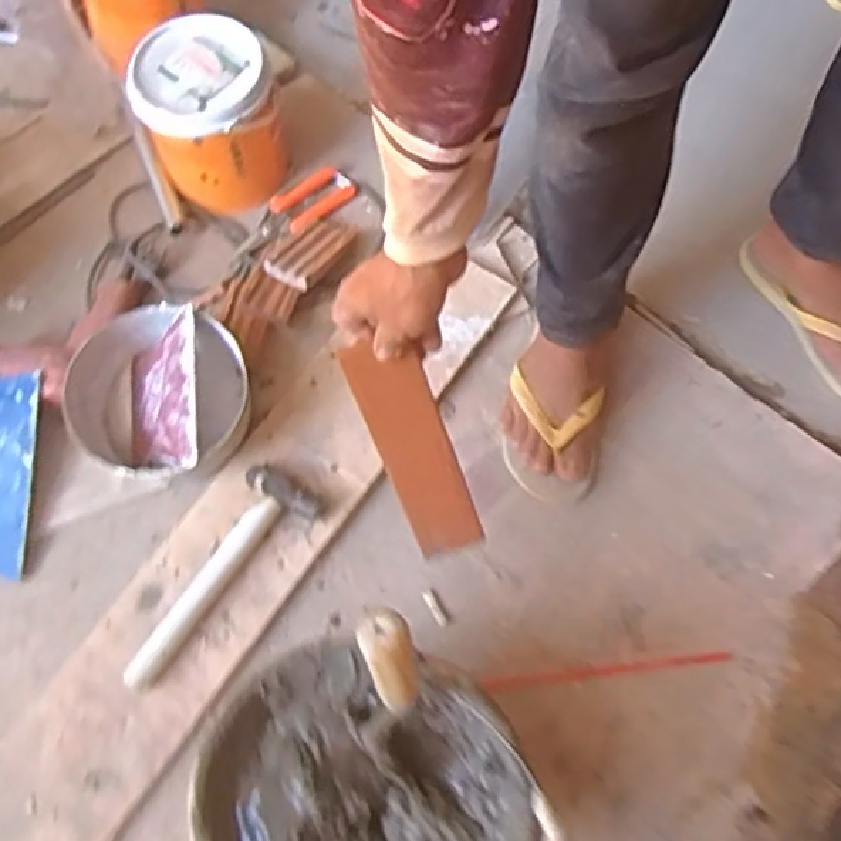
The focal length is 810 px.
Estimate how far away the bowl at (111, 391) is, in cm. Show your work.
Edge pixels: (62, 391), (249, 391)
Actual size ≈ 20.3 cm
Size in the image = 249 − 62 = 187 px
Depth = focal length × actual size ÷ size in the image = 810 × 20.3 ÷ 187 = 87.9 cm
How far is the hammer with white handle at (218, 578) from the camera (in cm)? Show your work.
Edge pixels: (313, 491), (123, 683)
Actual size ≈ 27.5 cm
Size in the image = √((313 − 123)² + (683 − 491)²) = 270 px
Depth = focal length × actual size ÷ size in the image = 810 × 27.5 ÷ 270 = 82.5 cm
